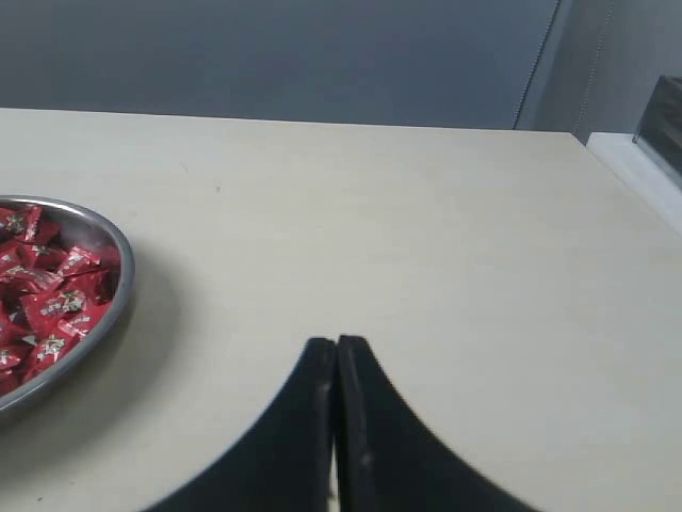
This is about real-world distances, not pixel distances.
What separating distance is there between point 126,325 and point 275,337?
0.103m

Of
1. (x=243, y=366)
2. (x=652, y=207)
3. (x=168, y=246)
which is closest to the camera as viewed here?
(x=243, y=366)

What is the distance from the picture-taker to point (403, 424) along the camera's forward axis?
8.1 cm

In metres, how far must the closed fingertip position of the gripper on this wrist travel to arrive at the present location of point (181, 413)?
0.224

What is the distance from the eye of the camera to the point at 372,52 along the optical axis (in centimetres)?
92.0

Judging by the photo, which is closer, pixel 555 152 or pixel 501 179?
pixel 501 179

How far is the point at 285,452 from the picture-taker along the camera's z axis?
72 millimetres

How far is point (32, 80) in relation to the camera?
86.4 centimetres

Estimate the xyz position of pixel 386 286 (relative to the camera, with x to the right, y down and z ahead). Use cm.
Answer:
(3.8, 4.2, 41.7)

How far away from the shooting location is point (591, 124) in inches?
38.46

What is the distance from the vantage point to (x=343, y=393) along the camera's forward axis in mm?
92

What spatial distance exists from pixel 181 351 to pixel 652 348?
33.2 cm

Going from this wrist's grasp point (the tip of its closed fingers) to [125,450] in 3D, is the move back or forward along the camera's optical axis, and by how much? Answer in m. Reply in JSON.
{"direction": "forward", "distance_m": 0.170}

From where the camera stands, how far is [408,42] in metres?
0.916

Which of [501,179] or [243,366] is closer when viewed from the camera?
[243,366]

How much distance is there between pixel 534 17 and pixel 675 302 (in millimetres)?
664

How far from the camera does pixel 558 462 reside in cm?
30.2

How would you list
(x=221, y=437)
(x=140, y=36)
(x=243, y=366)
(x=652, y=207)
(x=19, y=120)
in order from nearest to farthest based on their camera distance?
1. (x=221, y=437)
2. (x=243, y=366)
3. (x=652, y=207)
4. (x=19, y=120)
5. (x=140, y=36)

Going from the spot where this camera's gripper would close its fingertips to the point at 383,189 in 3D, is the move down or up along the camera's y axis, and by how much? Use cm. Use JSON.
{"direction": "up", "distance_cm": 7.8}

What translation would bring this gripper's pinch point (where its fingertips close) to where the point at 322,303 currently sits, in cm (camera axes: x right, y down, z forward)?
(-1.2, 2.1, 27.6)

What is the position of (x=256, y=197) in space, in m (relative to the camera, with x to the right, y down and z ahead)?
(-0.080, -0.035, 0.512)

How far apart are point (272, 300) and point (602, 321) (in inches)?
9.85

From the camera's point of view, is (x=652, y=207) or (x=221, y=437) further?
(x=652, y=207)

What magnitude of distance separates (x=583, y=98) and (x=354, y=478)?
1055mm

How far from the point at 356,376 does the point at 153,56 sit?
35.13 inches

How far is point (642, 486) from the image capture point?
293 mm

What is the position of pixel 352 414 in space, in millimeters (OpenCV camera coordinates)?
(2, 29, 85)
